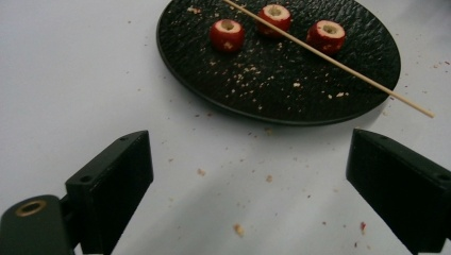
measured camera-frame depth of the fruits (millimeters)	189
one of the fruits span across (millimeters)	29
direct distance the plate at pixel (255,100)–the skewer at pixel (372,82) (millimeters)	91
